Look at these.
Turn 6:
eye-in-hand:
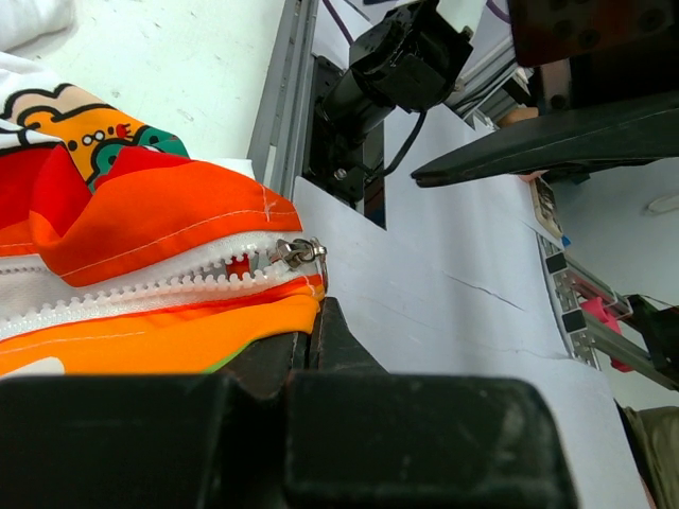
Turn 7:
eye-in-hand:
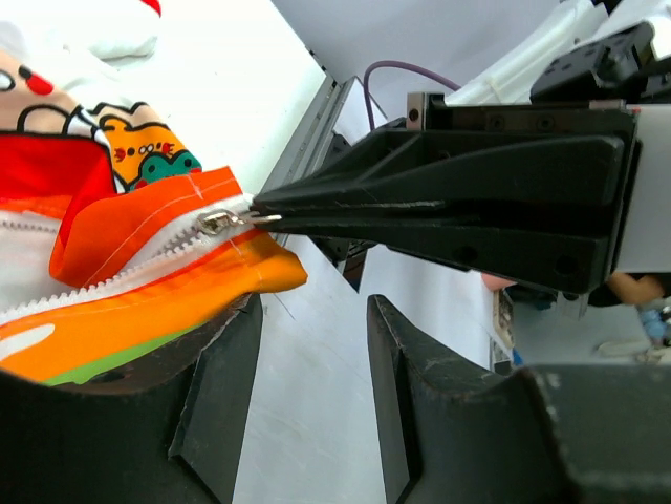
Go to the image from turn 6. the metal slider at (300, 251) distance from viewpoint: 13.7 centimetres
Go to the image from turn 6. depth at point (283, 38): 49.0 centimetres
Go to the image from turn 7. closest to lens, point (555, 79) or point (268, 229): point (268, 229)
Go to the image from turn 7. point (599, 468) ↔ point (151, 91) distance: 39.6 centimetres
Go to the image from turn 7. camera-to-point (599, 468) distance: 2.9 centimetres
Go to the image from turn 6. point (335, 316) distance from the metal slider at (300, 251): 2.8 centimetres
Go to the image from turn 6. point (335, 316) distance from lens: 12.0 centimetres
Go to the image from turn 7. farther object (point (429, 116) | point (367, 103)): point (367, 103)
